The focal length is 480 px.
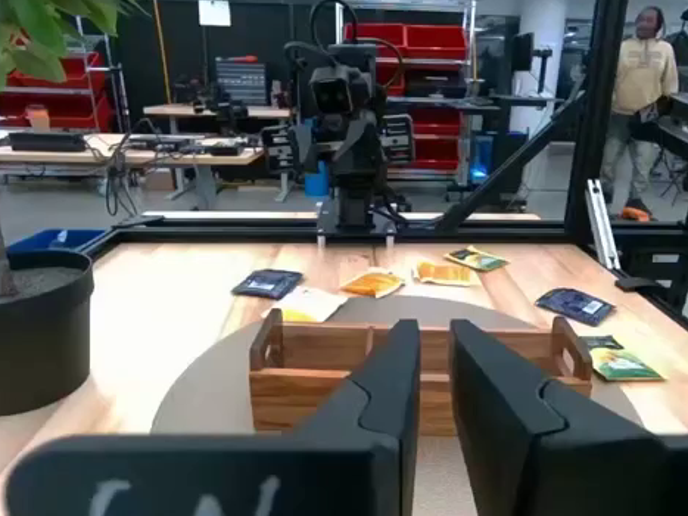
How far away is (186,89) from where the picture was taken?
12.911ft

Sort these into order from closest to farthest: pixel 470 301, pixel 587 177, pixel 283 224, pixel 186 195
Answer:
1. pixel 470 301
2. pixel 587 177
3. pixel 283 224
4. pixel 186 195

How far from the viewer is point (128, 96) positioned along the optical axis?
4.074 meters

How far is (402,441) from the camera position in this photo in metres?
0.063

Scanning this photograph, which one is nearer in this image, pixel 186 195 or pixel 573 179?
pixel 573 179

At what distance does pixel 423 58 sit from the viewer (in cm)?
397.7

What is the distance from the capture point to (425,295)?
573 millimetres

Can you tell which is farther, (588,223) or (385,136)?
(588,223)

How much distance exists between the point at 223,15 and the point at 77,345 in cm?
414.5

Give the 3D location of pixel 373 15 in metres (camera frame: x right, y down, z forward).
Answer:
(0.257, -2.062, 4.046)

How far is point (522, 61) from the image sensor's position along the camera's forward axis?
403.3 cm

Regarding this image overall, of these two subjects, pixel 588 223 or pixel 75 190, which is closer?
pixel 588 223

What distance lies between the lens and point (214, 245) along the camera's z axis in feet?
2.472

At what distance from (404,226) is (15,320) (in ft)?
1.775

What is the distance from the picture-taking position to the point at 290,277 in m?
0.620

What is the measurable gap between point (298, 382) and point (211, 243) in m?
0.464

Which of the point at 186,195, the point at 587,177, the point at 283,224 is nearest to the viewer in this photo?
the point at 587,177

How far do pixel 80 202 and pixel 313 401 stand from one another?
12.909ft

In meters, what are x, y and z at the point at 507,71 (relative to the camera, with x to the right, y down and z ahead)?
(1.452, -1.655, 4.104)

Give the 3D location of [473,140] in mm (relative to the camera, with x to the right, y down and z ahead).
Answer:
(1132, -1019, 4064)

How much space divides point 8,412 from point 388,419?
42.5 cm

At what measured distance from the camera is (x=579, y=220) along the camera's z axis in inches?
28.80

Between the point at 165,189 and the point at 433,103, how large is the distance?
225.4cm
